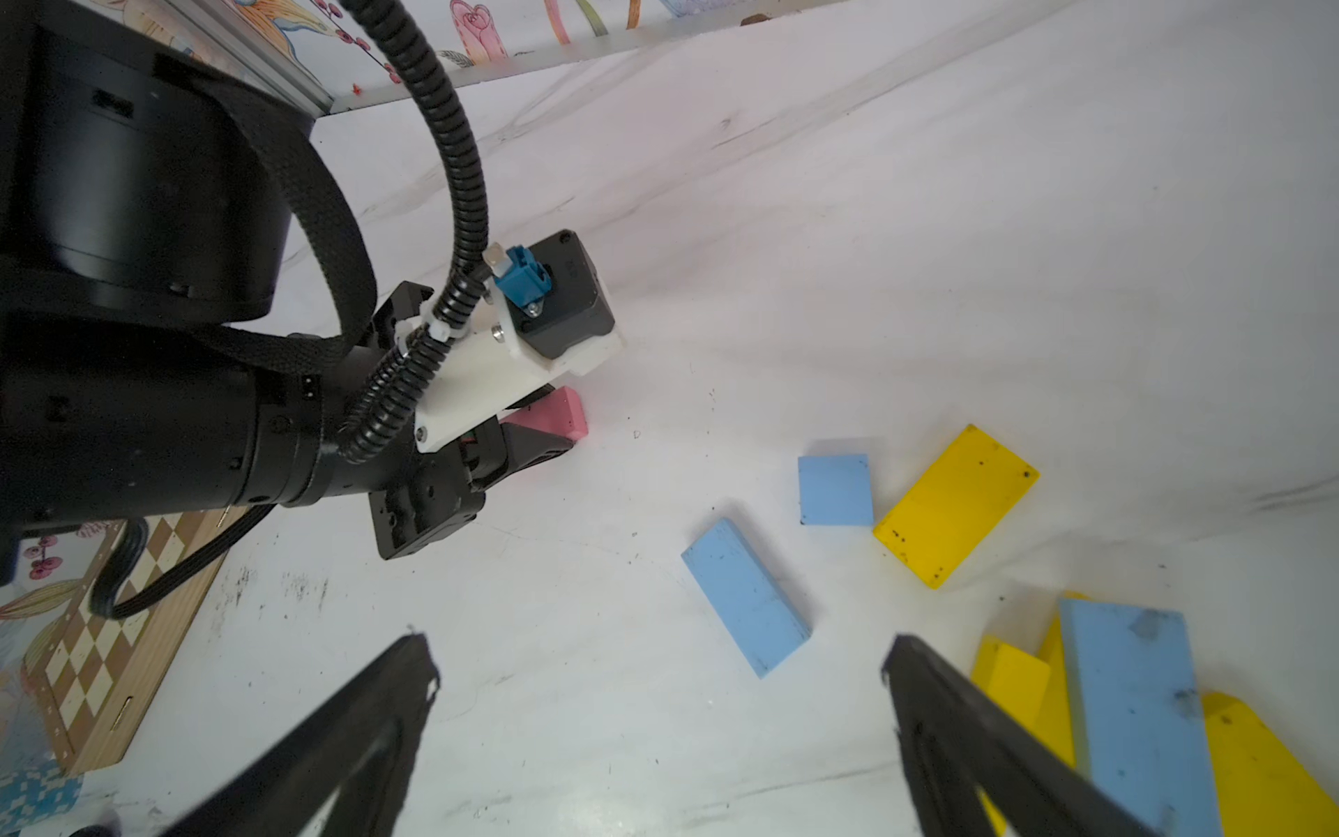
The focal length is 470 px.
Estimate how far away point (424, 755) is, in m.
0.270
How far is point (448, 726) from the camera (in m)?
0.269
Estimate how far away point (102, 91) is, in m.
0.098
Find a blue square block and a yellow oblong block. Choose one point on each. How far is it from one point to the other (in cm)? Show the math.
Blue square block: pixel (835, 489), depth ≈ 21.3 cm
Yellow oblong block: pixel (955, 505), depth ≈ 19.3 cm
Gap in the image plane ≈ 4.2 cm
Depth gap = 21.3 - 19.3 = 2.0 cm
Straight-line distance = sqrt(gap in the image plane^2 + depth gap^2) = sqrt(4.2^2 + 2.0^2) = 4.7 cm
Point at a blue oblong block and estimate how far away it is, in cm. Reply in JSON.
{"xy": [745, 596], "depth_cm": 21.5}
